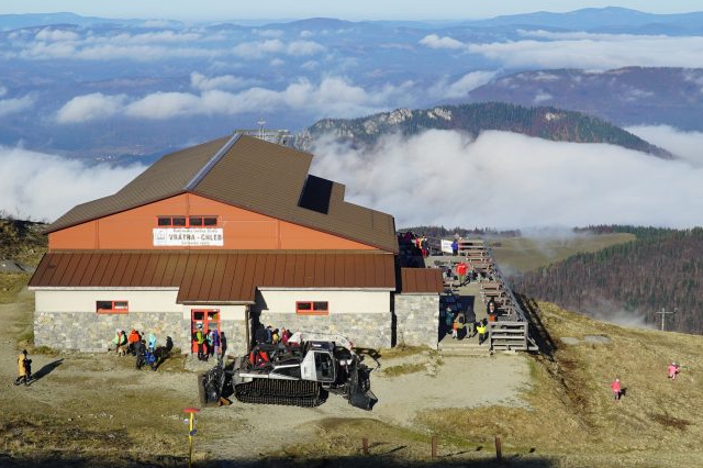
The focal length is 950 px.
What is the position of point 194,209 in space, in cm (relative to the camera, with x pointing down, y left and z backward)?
(-120, 764, -4622)

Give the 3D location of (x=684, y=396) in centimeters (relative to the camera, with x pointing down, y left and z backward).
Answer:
(740, -1522, -4423)

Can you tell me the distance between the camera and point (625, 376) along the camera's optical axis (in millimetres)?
45766

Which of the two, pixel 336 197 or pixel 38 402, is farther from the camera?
pixel 336 197

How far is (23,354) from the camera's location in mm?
39453

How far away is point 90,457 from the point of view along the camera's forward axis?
96.8ft

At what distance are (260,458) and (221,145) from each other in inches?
1407

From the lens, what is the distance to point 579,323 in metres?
54.6

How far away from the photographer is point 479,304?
170 feet

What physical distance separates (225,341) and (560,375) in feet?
51.1

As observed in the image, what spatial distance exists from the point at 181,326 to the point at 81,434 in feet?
36.9

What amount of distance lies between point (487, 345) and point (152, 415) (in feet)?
55.3

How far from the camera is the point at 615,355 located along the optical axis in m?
48.6

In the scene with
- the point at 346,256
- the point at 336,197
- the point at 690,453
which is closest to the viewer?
the point at 690,453

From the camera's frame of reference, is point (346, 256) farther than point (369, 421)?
Yes

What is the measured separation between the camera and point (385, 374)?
41.9m

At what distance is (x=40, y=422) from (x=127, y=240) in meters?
13.8

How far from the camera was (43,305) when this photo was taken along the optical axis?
43897mm

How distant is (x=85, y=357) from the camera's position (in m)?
43.4

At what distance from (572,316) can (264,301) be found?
69.6ft

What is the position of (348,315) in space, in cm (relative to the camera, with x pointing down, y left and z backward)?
(382, 13, -4462)

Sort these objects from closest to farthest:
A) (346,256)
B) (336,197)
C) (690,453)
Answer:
(690,453), (346,256), (336,197)

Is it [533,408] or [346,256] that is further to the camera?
[346,256]
